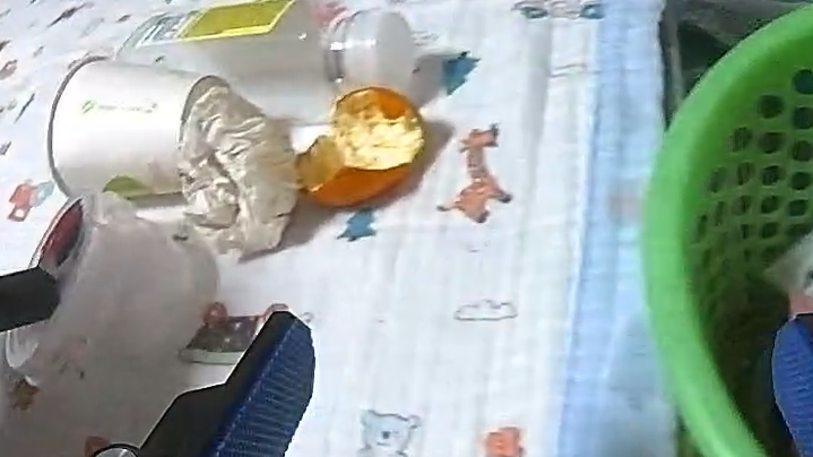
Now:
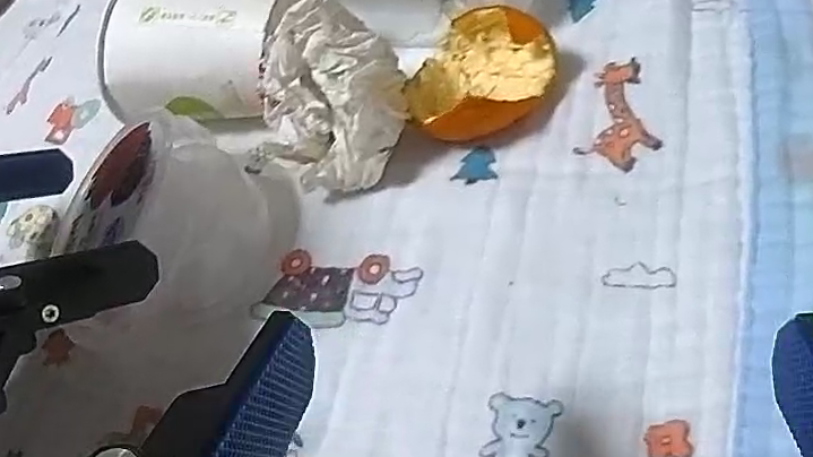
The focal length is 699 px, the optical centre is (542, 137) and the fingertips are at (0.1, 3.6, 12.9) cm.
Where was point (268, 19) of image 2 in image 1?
[184, 108]
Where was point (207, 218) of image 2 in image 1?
[136, 279]
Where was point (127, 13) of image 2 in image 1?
[70, 105]
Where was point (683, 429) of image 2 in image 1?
[515, 434]
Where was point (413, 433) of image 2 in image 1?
[302, 445]
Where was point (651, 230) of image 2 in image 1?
[498, 271]
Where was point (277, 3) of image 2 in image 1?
[191, 94]
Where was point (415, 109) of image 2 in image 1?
[306, 179]
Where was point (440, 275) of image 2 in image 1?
[326, 317]
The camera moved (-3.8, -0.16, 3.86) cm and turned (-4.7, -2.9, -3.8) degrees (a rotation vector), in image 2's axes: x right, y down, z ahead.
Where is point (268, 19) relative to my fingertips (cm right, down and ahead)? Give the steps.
Match in image 1: (184, 108)
Lens distortion: too large to triangulate
Depth by eye ~ 23.8 cm
Right of the camera ~ -10.0 cm
Down from the camera ~ -4.3 cm
Offset = (right, down, depth) - fingertips = (-10.0, -4.3, 23.8) - (0.1, 3.6, 12.9) = (-10.1, -7.9, 10.9) cm
If I closed now, would that point be between the fingertips? no
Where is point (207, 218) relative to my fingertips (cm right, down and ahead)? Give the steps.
Match in image 1: (136, 279)
Lens distortion: too large to triangulate
Depth by eye ~ 20.2 cm
Right of the camera ~ -10.6 cm
Down from the camera ~ 2.6 cm
Offset = (right, down, depth) - fingertips = (-10.6, 2.6, 20.2) - (0.1, 3.6, 12.9) = (-10.7, -1.0, 7.3) cm
If I closed now, would that point be between the fingertips? no
